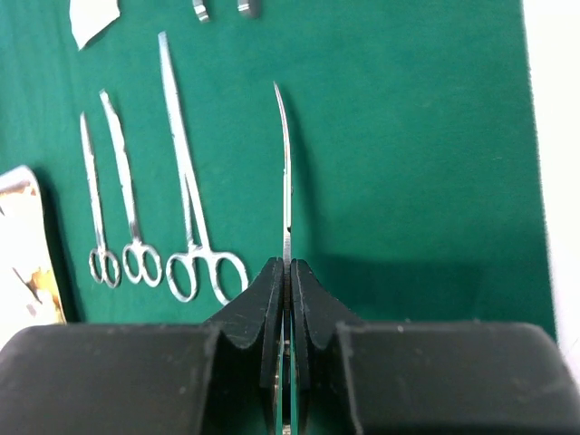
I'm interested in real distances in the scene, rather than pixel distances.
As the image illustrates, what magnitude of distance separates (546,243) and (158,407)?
0.389 feet

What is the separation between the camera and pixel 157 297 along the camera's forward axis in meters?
0.249

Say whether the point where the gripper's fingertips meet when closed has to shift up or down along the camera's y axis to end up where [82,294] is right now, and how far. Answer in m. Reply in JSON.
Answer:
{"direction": "down", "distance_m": 0.054}

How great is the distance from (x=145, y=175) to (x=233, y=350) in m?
0.215

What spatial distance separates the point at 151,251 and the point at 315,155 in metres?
0.147

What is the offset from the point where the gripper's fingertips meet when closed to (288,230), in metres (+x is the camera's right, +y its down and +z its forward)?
(0.003, -0.013, 0.004)

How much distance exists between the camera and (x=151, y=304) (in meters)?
0.255

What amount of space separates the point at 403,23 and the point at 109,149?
218 millimetres

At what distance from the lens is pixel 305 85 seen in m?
0.148

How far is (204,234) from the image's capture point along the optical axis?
0.670 feet

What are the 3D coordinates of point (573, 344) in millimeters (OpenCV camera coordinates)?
(87, 39, 107)

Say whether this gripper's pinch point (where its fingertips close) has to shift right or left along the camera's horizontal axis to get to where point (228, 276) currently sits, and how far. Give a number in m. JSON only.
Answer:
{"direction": "left", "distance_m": 0.030}

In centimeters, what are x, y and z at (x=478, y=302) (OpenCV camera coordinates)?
(6.5, 2.9, 12.1)

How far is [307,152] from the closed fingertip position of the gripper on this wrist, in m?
0.047

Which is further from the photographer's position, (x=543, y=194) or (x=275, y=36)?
(x=275, y=36)

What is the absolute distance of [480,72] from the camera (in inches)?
4.33

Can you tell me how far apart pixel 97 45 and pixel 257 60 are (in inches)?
6.00

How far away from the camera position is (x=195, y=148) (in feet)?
0.651

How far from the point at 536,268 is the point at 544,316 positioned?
0.015 meters

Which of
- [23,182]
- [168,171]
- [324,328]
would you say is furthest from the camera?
[23,182]

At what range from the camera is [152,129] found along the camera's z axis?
0.220 m

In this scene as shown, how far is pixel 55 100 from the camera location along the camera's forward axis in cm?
30.1

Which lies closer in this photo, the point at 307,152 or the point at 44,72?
the point at 307,152

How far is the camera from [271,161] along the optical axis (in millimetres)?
166

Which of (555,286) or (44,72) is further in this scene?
(44,72)

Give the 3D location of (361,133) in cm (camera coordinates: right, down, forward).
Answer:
(2.8, -3.2, 13.7)

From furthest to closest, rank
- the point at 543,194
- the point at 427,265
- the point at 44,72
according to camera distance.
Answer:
1. the point at 44,72
2. the point at 427,265
3. the point at 543,194
